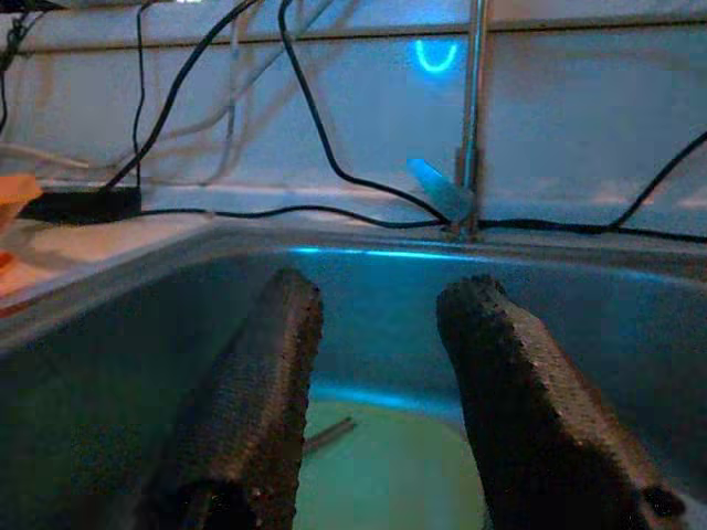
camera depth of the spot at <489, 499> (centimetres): 7.8
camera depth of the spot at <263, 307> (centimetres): 8.4
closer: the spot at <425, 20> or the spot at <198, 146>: spot at <425, 20>
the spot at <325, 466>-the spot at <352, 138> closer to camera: spot at <325, 466>
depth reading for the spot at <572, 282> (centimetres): 38.8
